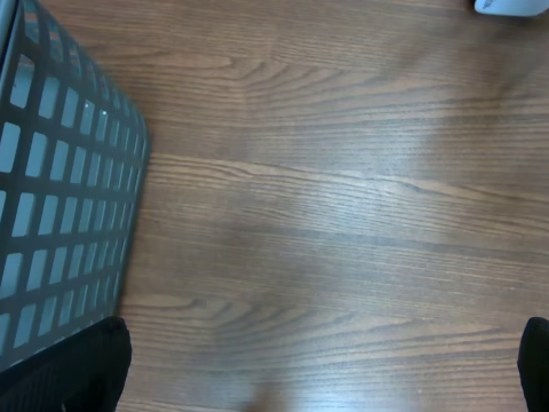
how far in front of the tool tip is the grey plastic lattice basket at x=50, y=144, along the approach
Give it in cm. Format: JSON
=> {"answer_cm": 15.3}
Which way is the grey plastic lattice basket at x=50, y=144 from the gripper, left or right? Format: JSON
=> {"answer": "left"}
